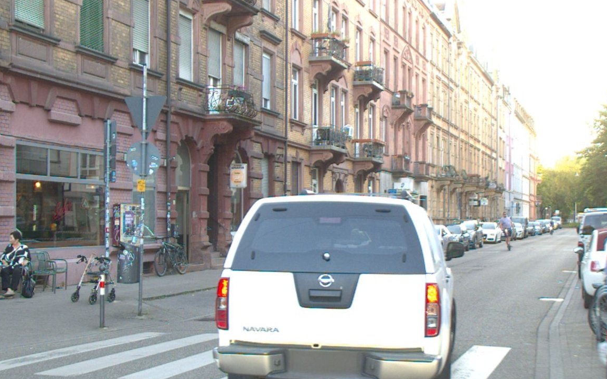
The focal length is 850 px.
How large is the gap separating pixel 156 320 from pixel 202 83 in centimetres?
1294

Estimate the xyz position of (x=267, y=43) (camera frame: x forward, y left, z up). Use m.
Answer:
(31.45, 1.33, 5.12)

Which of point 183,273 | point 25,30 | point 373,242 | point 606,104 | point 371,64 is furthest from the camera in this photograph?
point 606,104

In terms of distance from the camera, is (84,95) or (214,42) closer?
(84,95)

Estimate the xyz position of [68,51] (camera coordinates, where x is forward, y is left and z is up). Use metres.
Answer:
(19.86, 5.43, 3.04)

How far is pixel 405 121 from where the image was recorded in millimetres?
52900

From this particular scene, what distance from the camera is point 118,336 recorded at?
12.0 m

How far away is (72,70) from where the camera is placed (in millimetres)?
19971

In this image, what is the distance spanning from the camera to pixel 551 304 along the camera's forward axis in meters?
16.3

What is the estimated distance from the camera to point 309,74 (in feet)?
117

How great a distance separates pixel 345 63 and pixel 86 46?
59.9 feet

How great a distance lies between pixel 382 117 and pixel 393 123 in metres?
2.50

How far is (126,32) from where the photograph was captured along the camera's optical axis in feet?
73.1

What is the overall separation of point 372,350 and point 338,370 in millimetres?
284

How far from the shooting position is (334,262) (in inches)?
246

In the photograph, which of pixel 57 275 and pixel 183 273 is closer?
pixel 57 275

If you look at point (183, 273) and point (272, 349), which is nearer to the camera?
point (272, 349)

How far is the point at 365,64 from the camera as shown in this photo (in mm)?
41745

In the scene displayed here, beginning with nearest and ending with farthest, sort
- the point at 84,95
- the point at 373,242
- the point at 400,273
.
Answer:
the point at 400,273
the point at 373,242
the point at 84,95

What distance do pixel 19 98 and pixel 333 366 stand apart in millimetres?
13854

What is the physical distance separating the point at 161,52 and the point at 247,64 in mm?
5843

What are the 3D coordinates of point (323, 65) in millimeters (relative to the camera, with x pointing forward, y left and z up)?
(35837, -855, 4973)

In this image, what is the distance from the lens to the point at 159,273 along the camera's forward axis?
23.3 m
